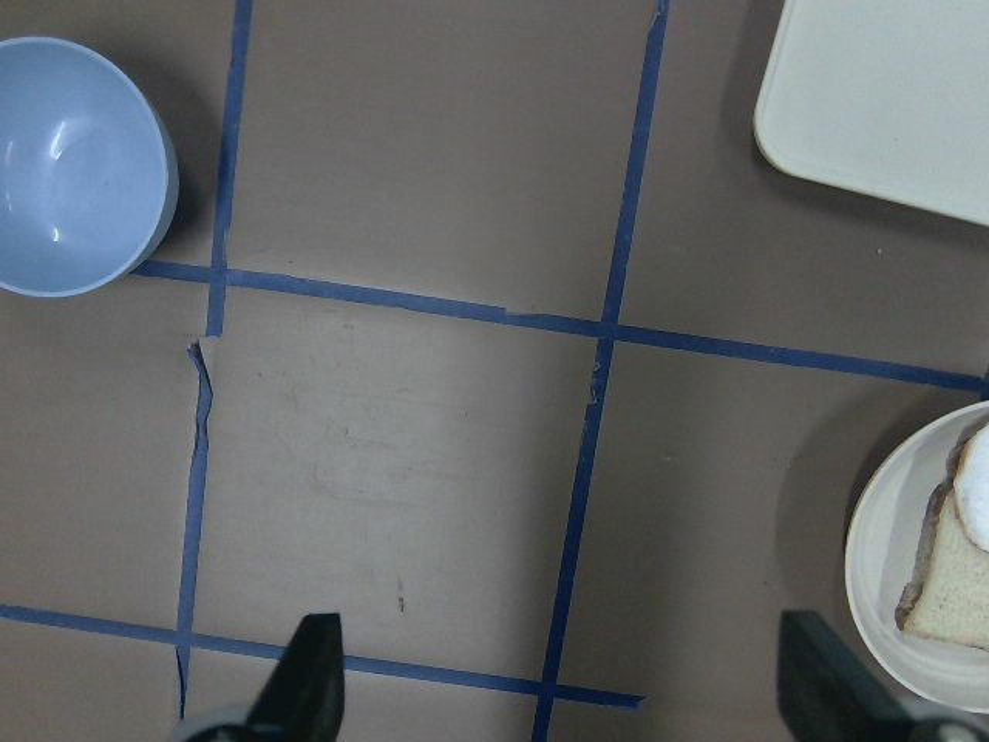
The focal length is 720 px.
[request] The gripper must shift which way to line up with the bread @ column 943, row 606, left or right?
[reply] With respect to the fingers, the bread @ column 943, row 606 is located on the right.
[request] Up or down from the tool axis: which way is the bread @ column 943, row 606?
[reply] In gripper coordinates, the vertical direction toward the bread @ column 943, row 606 is down.
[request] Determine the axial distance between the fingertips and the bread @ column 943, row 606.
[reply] Projected onto the approach axis, the distance from the fingertips to the bread @ column 943, row 606 comes to 10.6 in.
